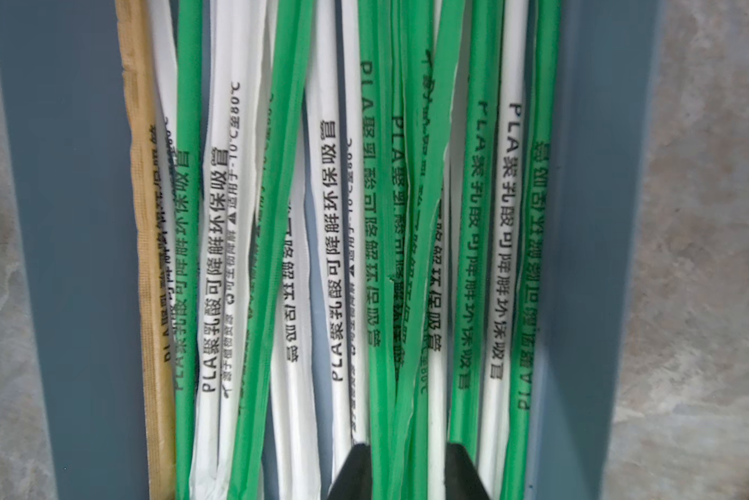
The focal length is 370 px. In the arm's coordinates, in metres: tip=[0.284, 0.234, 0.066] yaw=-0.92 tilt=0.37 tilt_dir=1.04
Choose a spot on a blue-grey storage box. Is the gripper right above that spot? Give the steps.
Blue-grey storage box: pixel (74, 267)
Where the gripper would land: (441, 389)
Error right in the image: about -0.133 m
Error up in the image: about 0.041 m
Image right, in the arm's axes = (cos(yaw), sin(yaw)) = (cos(-0.92), sin(-0.92)) = (0.606, -0.796)
Image up, in the arm's axes = (-sin(yaw), cos(yaw)) = (0.796, 0.606)
Move = error right * image right + error up * image up = -0.133 * (0.606, -0.796) + 0.041 * (0.796, 0.606) = (-0.048, 0.131) m
Goal = tip + move = (0.284, 0.234) + (-0.048, 0.131) = (0.236, 0.365) m
Distance to move = sqrt((-0.048)^2 + 0.131^2) = 0.140 m
Lined up (within 0.02 m)? 0.140 >= 0.02, so no
